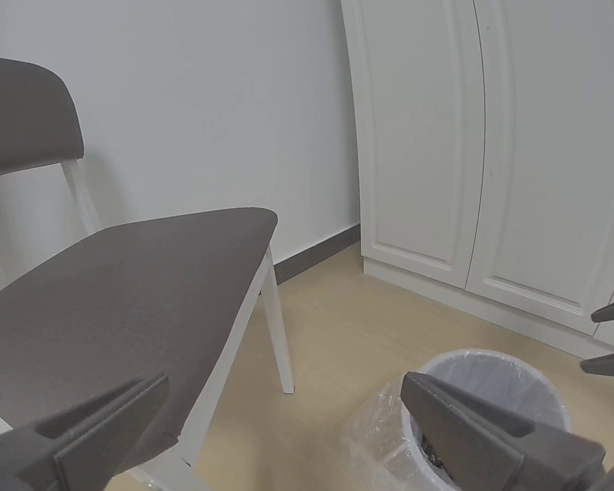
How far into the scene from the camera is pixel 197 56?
57.9cm

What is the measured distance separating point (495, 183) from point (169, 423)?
2.455 ft

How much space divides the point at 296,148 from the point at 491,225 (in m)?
0.666

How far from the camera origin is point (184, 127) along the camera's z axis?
0.619 m

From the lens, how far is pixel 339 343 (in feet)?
2.292

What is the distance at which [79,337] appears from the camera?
0.438ft

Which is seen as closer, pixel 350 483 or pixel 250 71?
pixel 350 483

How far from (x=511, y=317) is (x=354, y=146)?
890 mm

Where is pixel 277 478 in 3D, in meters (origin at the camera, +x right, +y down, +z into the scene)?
(-0.046, 0.433, 0.371)

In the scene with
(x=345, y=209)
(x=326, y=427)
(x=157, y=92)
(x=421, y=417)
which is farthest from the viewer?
(x=345, y=209)

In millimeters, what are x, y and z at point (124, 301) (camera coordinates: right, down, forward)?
(-146, 46, 174)

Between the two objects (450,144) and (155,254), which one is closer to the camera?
(155,254)

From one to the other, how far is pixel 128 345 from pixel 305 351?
603 millimetres

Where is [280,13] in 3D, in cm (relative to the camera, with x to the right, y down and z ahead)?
(-7.2, -79.8, 69.6)

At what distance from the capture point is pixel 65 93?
32.0 cm

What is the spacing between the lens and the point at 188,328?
153mm

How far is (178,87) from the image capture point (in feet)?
1.883

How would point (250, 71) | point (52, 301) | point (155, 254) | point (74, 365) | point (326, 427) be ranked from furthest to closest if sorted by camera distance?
point (250, 71), point (326, 427), point (155, 254), point (52, 301), point (74, 365)

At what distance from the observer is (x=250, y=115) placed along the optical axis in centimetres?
74.0

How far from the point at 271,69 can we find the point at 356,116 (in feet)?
1.048

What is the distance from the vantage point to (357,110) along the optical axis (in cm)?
77.4

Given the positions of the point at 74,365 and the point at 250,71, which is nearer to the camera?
the point at 74,365

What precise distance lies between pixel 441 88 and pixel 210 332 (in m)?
0.741
